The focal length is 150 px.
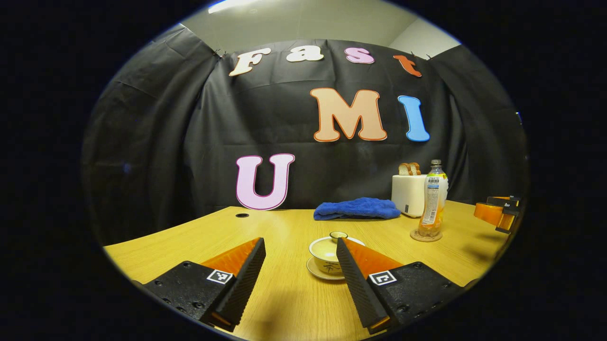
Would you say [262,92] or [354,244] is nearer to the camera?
[354,244]

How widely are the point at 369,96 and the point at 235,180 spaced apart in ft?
2.75

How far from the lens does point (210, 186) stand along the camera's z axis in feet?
2.16

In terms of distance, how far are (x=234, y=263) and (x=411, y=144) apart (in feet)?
2.80

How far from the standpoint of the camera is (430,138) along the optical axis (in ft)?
1.98

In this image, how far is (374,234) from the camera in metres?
0.34

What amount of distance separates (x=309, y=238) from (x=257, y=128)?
0.61 metres

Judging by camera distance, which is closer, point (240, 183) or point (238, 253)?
point (238, 253)

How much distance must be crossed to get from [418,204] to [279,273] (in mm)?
480

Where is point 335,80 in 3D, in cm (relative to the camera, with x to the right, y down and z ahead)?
(17.3, -57.4, 67.3)

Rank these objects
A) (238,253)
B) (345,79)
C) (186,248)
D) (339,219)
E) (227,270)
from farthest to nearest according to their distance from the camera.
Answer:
(345,79), (339,219), (186,248), (238,253), (227,270)

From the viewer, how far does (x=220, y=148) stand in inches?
26.86

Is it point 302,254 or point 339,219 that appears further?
point 339,219

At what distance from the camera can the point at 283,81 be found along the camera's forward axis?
2.253 feet

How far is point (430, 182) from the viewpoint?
253 millimetres

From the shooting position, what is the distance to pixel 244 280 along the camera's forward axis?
0.233 ft

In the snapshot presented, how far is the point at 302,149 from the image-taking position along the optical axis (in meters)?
0.69

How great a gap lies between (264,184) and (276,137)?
0.26m

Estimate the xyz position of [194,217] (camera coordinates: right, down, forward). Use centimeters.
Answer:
(-57.6, 26.6, 61.8)

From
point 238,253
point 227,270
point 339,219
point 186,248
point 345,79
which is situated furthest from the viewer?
point 345,79

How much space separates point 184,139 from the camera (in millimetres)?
589

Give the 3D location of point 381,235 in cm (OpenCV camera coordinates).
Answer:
(20.3, 18.3, 32.3)

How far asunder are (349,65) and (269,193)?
94.4 centimetres
